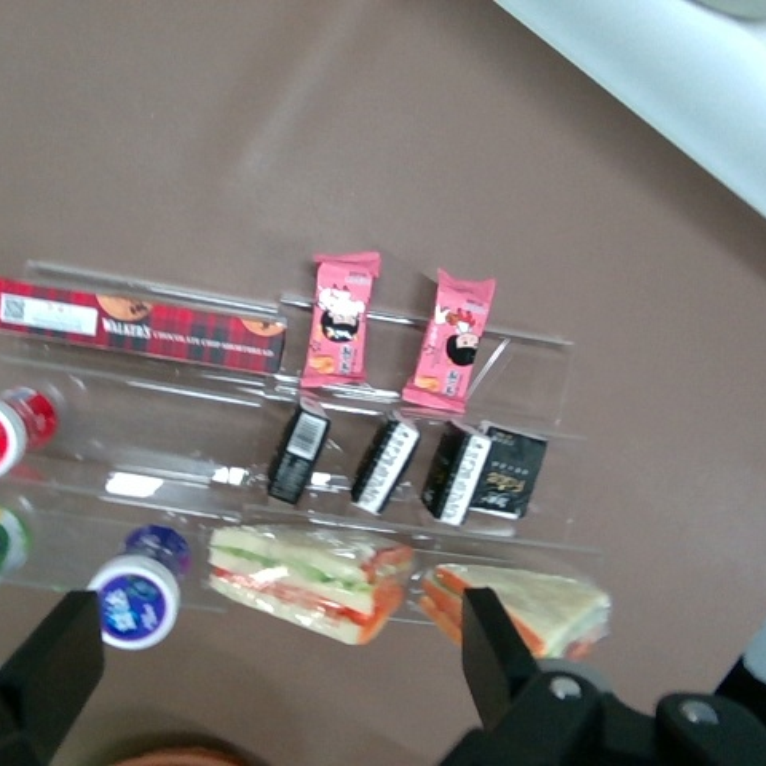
Only counting the approach direction, the sandwich at (331, 581) is forward of the fingertip plane by 21 cm.
To be in line with the sandwich at (331, 581), the fingertips should slide 1 cm right.
